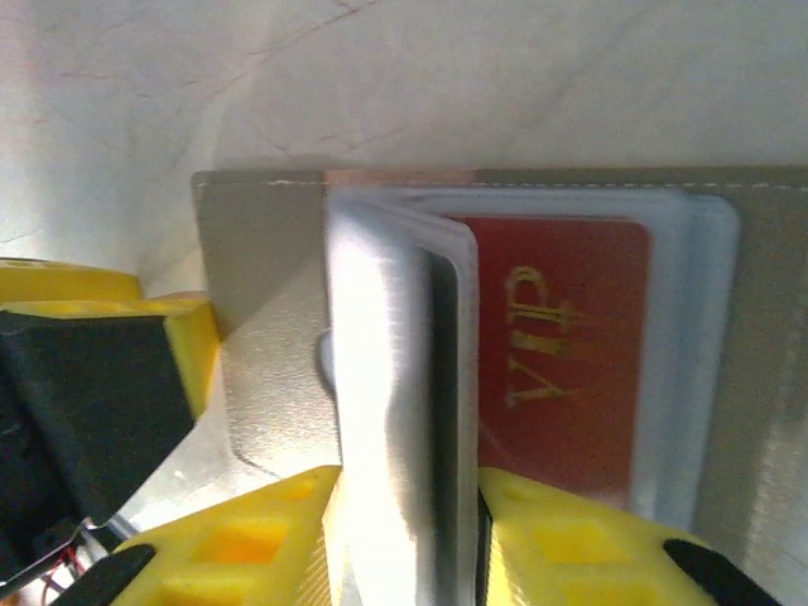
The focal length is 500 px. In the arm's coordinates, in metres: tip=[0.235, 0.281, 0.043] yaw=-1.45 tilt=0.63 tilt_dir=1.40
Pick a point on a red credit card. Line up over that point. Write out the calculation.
Red credit card: at (556, 354)
Going straight down, the gripper lands at: (417, 481)
Error right in the image ≈ 0.018 m
Error up in the image ≈ 0.024 m
Image right, in the arm's axes = (cos(yaw), sin(yaw)) = (cos(-1.45), sin(-1.45)) = (0.121, -0.993)
Image up, in the arm's axes = (-sin(yaw), cos(yaw)) = (0.993, 0.121)
Move = error right * image right + error up * image up = 0.018 * (0.121, -0.993) + 0.024 * (0.993, 0.121) = (0.026, -0.015) m
New position = tip + move = (0.235, 0.281) + (0.026, -0.015) = (0.261, 0.266) m
Distance to move = sqrt(0.026^2 + (-0.015)^2) = 0.030 m
Already lined up (within 0.02 m)? 0.030 >= 0.02, so no
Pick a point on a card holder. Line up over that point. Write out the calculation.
Card holder: at (258, 292)
Going straight down, the gripper lands at: (417, 481)
Error right in the image ≈ -0.080 m
Error up in the image ≈ 0.020 m
Image right, in the arm's axes = (cos(yaw), sin(yaw)) = (cos(-1.45), sin(-1.45)) = (0.121, -0.993)
Image up, in the arm's axes = (-sin(yaw), cos(yaw)) = (0.993, 0.121)
Move = error right * image right + error up * image up = -0.080 * (0.121, -0.993) + 0.020 * (0.993, 0.121) = (0.010, 0.082) m
New position = tip + move = (0.235, 0.281) + (0.010, 0.082) = (0.245, 0.363) m
Distance to move = sqrt(0.010^2 + 0.082^2) = 0.083 m
Already lined up (within 0.02 m)? 0.083 >= 0.02, so no
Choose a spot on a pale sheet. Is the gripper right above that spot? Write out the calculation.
Pale sheet: at (385, 378)
Going straight down, the gripper lands at: (417, 481)
Error right in the image ≈ -0.008 m
Error up in the image ≈ 0.020 m
Image right, in the arm's axes = (cos(yaw), sin(yaw)) = (cos(-1.45), sin(-1.45)) = (0.121, -0.993)
Image up, in the arm's axes = (-sin(yaw), cos(yaw)) = (0.993, 0.121)
Move = error right * image right + error up * image up = -0.008 * (0.121, -0.993) + 0.020 * (0.993, 0.121) = (0.019, 0.010) m
New position = tip + move = (0.235, 0.281) + (0.019, 0.010) = (0.254, 0.291) m
Distance to move = sqrt(0.019^2 + 0.010^2) = 0.021 m
Lined up (within 0.02 m)? 0.021 >= 0.02, so no
